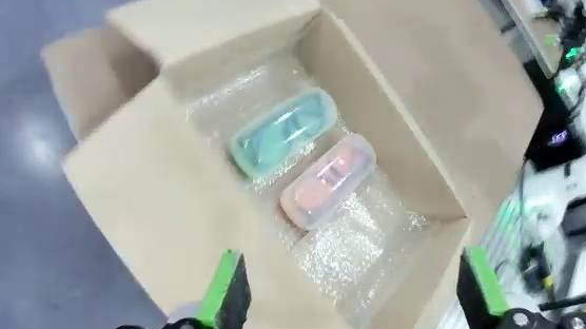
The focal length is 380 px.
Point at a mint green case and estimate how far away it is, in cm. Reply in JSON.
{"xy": [282, 133], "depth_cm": 45.8}
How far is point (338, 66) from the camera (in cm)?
51.5
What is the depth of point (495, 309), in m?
0.099
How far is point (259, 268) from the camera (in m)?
0.308
